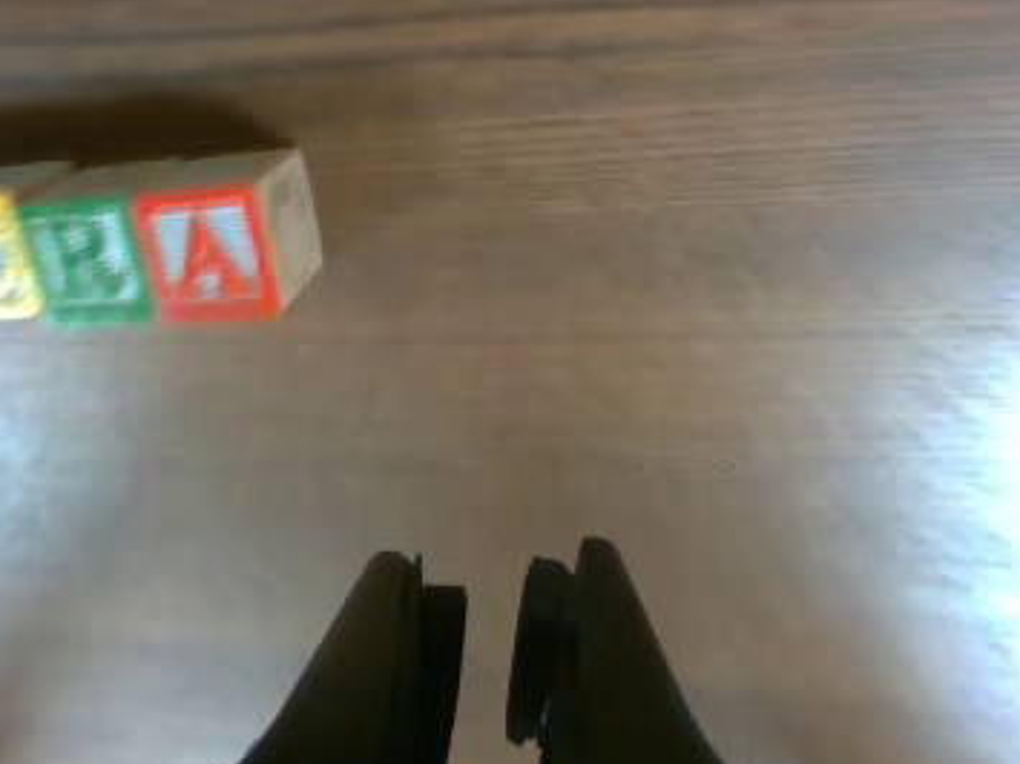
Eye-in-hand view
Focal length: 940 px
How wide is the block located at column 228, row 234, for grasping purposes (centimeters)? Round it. 4 cm, roughly.
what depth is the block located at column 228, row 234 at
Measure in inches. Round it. Its depth is about 8 in.
